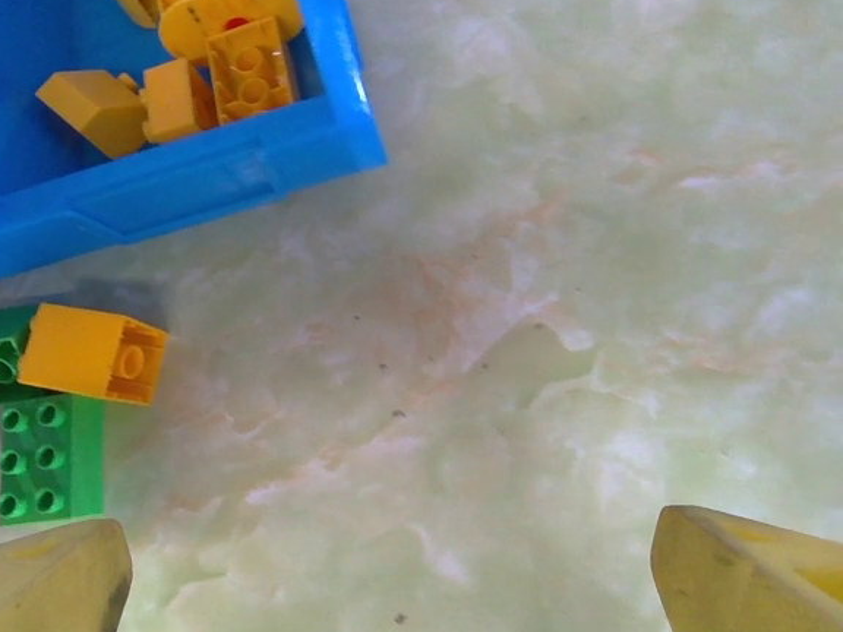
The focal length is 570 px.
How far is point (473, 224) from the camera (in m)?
0.229
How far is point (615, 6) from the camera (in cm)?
24.0
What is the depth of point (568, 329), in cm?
21.3
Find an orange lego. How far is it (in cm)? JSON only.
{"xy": [84, 353], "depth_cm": 21.2}
